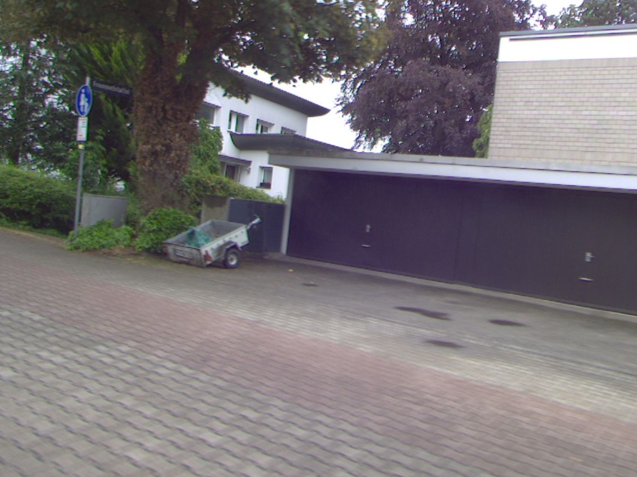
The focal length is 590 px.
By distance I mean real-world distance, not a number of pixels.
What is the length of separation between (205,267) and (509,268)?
6.05 metres

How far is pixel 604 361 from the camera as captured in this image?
6.43 meters

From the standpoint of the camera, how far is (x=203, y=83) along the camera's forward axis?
12.4 meters

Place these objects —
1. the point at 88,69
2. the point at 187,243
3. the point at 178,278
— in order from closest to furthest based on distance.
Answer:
the point at 178,278 < the point at 187,243 < the point at 88,69

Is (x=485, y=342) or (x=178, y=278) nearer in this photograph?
(x=485, y=342)

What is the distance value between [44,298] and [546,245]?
8718 mm

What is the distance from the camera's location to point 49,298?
23.4 ft

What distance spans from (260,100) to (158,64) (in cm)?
2289

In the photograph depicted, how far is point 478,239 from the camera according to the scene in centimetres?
1231

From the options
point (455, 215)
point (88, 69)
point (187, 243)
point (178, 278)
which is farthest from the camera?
point (88, 69)

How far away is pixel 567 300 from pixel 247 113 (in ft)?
86.3

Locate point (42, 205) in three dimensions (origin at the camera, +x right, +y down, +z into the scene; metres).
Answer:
(-6.78, -0.79, 15.78)

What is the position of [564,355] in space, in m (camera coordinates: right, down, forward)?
(2.87, 1.32, 6.59)

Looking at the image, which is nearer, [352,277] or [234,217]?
[352,277]

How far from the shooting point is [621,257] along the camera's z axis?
10466mm

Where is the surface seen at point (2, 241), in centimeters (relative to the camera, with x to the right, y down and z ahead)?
(-584, 5, 1194)

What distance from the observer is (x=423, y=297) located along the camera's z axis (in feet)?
33.6

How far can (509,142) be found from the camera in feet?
57.4

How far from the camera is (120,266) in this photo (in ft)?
33.9

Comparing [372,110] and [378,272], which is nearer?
[378,272]

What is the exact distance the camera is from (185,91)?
1309 centimetres

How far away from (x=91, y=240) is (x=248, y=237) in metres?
2.92

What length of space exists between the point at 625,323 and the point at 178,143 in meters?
9.47
